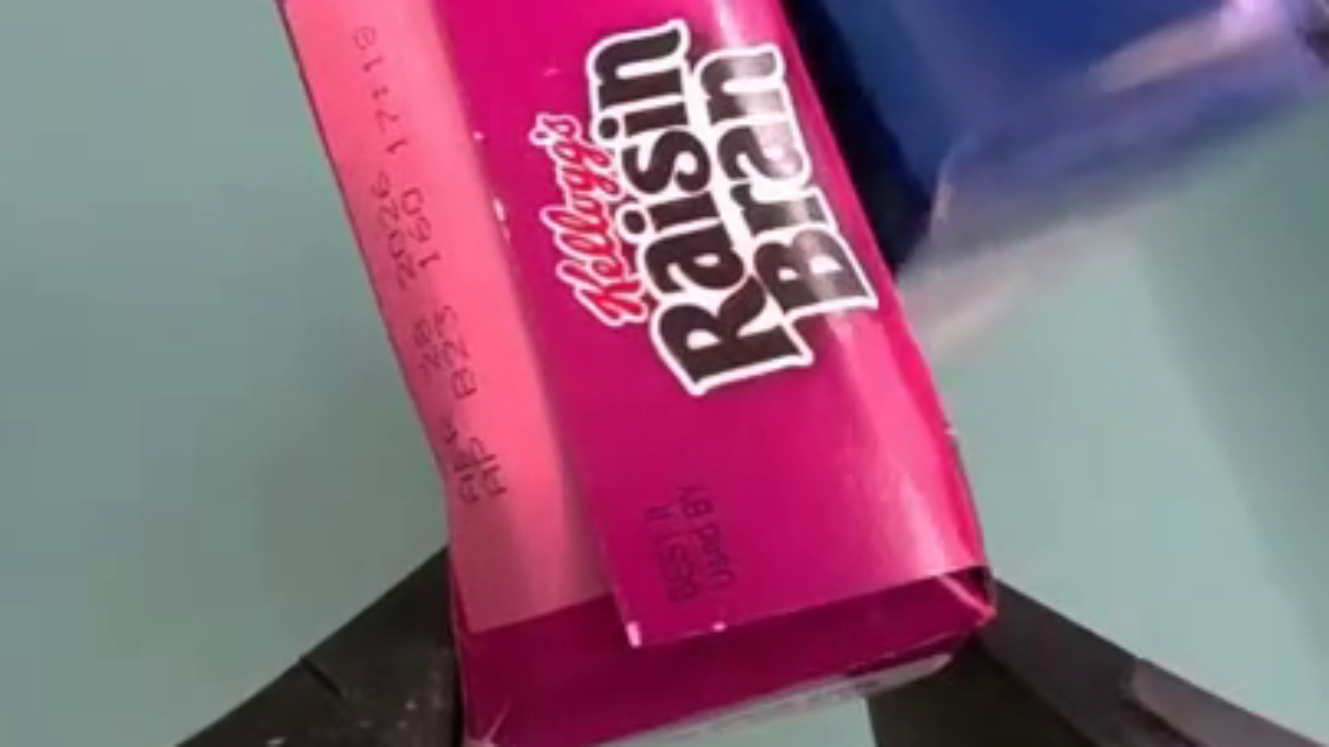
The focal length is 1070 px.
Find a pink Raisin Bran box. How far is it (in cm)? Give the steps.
Position in the image: (715, 528)
Endpoints: (399, 354), (868, 236)
Apparent span = √((868 − 399)² + (354 − 236)²) = 484 px
True span ≈ 3.6 cm
Depth = focal length × true span / apparent span = 1070 × 3.6 / 484 = 8.0 cm
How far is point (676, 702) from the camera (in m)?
0.075
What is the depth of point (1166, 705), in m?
0.069
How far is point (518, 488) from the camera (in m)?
0.074
